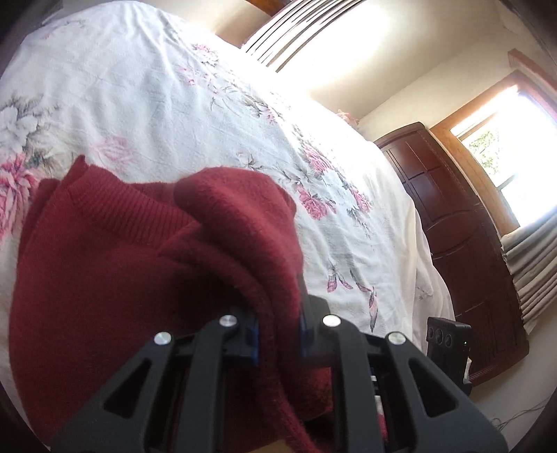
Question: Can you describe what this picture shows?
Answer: A dark red knitted garment lies on a bed in front of a black gripper, with dark brown wood and a bright window in the background.

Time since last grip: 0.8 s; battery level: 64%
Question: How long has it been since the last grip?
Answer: 0.8 s

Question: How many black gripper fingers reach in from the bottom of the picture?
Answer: There are two black gripper fingers.

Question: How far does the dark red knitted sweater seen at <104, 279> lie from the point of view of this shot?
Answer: 0.13 m

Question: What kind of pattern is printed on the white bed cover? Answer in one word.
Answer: Floral

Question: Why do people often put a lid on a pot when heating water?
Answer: A lid keeps the heat in, so the water boils sooner.

